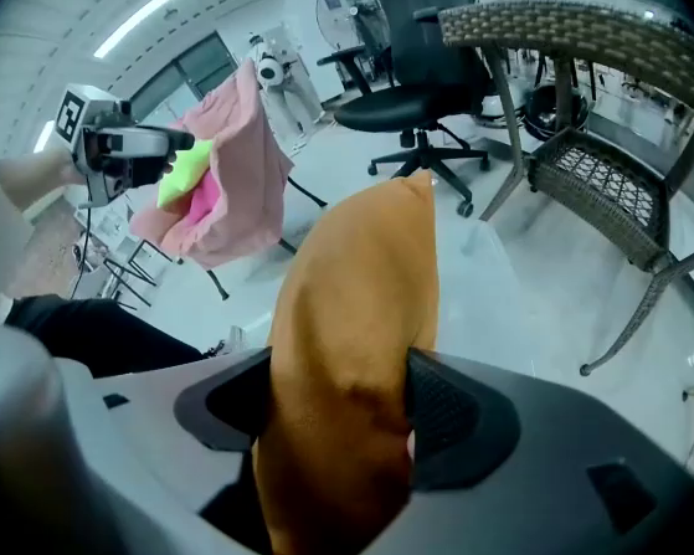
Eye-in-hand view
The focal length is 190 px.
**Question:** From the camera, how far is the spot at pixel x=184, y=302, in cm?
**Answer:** About 112.6 centimeters.

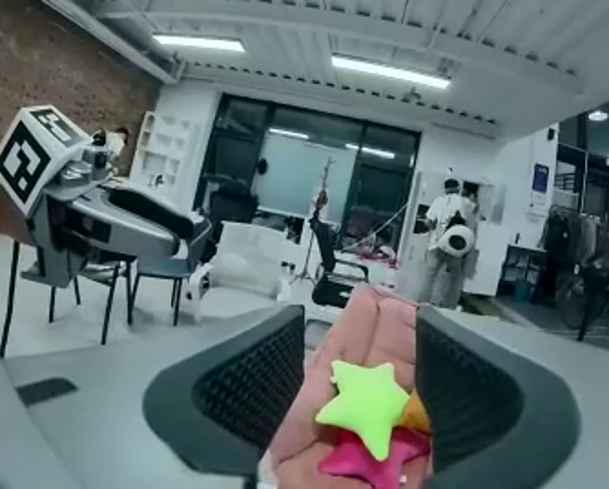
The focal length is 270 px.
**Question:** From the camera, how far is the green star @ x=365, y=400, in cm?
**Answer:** About 66.3 centimeters.

